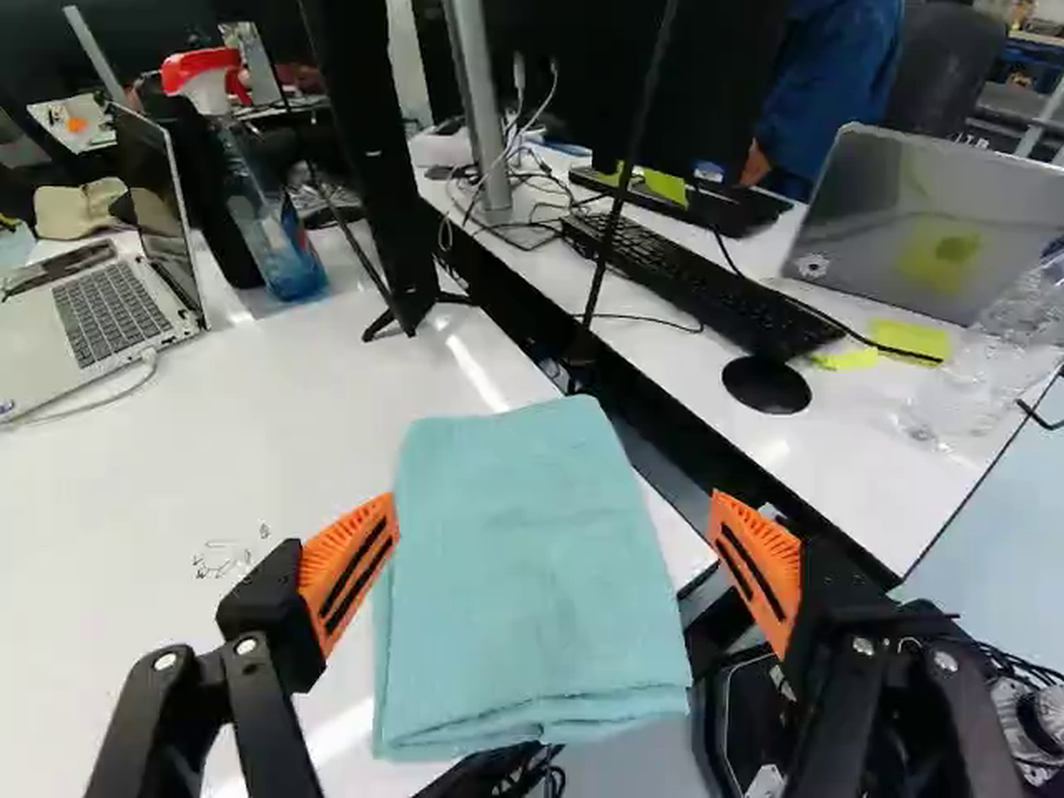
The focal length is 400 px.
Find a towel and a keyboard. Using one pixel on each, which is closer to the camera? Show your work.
Towel: pixel (529, 499), depth ≈ 32.4 cm
Keyboard: pixel (699, 286), depth ≈ 51.5 cm
Compare the depths: 32.4 < 51.5
Answer: towel
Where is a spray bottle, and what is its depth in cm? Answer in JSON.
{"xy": [275, 233], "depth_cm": 49.9}
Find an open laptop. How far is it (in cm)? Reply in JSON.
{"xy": [103, 308], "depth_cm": 52.1}
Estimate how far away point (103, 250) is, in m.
0.638
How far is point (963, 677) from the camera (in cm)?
9.1
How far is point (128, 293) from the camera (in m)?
0.543
